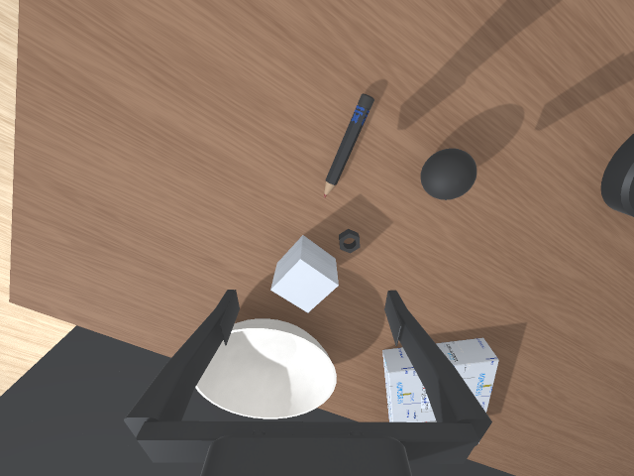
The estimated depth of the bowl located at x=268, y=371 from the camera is 341 mm.
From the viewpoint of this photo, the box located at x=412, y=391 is 318 mm away.
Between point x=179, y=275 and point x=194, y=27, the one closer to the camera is point x=194, y=27.
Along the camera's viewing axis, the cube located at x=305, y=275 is 219 mm out.
